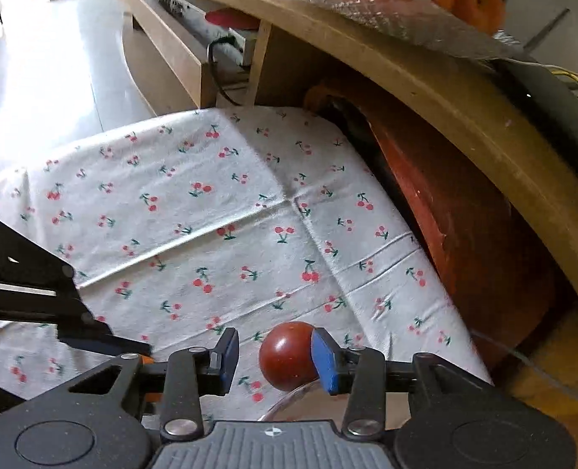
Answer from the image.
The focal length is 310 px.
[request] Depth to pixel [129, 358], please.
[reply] About 8.4 cm.
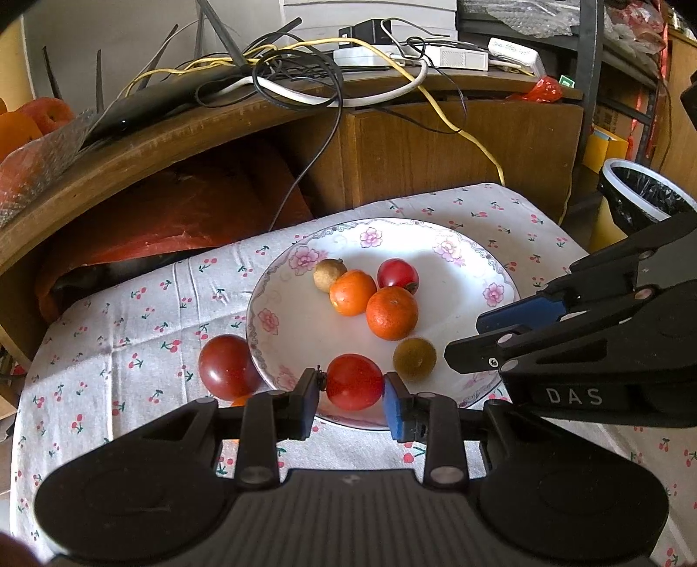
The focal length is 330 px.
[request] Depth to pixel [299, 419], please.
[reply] About 10.5 cm.
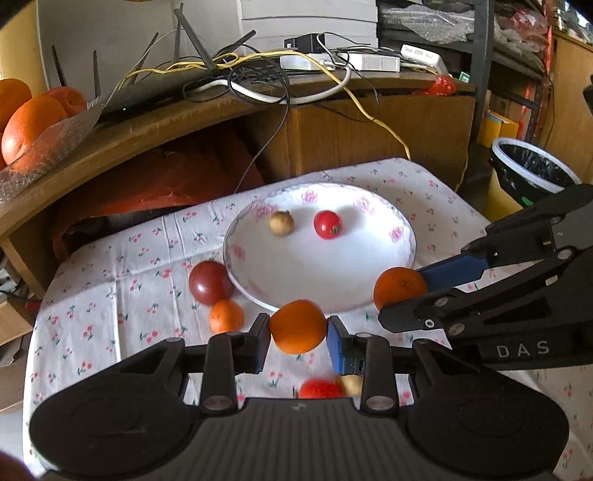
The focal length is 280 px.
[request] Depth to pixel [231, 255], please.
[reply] About 24.9 cm.
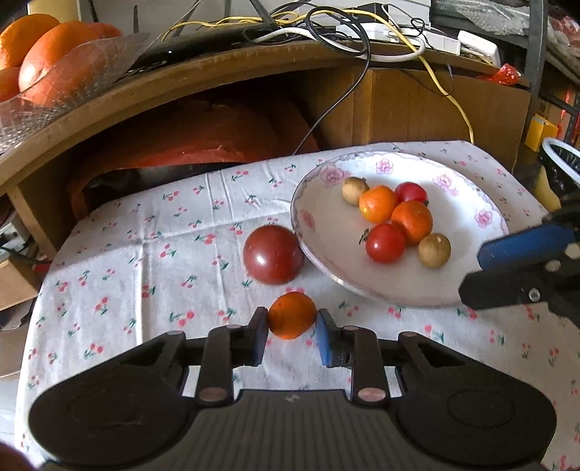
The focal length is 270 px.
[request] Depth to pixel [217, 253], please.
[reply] About 21.5 cm.
